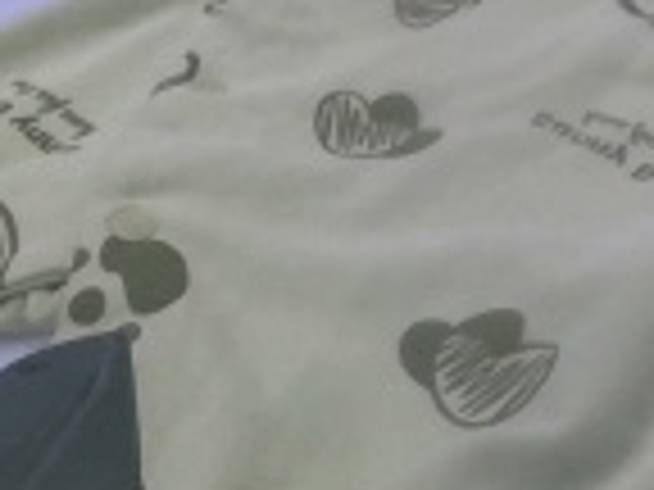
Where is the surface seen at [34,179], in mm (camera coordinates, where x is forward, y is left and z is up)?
(232, 65, 14)

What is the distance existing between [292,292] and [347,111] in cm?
6.3

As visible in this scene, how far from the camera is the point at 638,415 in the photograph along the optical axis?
16.3cm

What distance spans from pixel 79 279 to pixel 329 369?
0.054m

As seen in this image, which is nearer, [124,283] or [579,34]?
[124,283]

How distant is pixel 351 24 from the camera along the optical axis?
0.899 feet

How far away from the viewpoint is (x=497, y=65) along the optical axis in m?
0.254

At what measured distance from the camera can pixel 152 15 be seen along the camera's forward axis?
29.1cm

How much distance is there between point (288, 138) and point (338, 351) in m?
0.069

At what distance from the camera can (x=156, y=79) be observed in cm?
26.3

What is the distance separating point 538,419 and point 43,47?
18.5 centimetres

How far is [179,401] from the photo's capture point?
0.176 metres

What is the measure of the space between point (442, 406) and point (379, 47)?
0.125 metres

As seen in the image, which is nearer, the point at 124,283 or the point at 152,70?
the point at 124,283

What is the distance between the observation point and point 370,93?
0.252 metres

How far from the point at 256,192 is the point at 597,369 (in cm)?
8.8

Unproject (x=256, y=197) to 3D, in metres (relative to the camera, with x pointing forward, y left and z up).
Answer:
(0.220, 0.015, 0.010)

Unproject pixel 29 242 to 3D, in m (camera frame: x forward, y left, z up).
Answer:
(0.214, 0.061, 0.000)

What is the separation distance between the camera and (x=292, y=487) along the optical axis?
0.163 m

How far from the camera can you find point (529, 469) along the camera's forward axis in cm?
15.5
